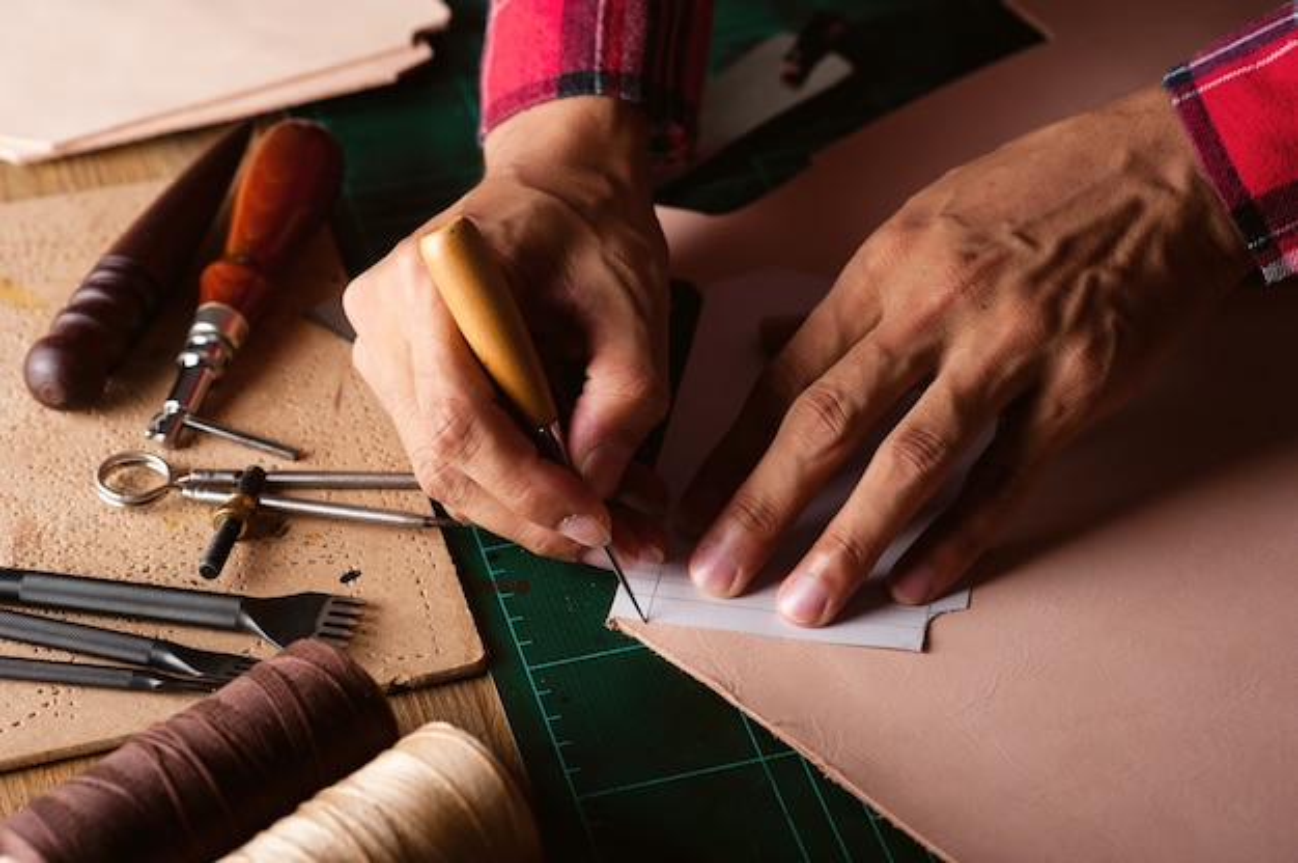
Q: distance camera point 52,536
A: approx. 71.7 cm
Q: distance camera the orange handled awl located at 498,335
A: approx. 65.0 cm
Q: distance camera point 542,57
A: approx. 78.0 cm
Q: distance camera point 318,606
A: approx. 69.0 cm
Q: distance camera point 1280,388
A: approx. 78.2 cm
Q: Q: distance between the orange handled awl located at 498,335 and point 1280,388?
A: approx. 29.3 cm
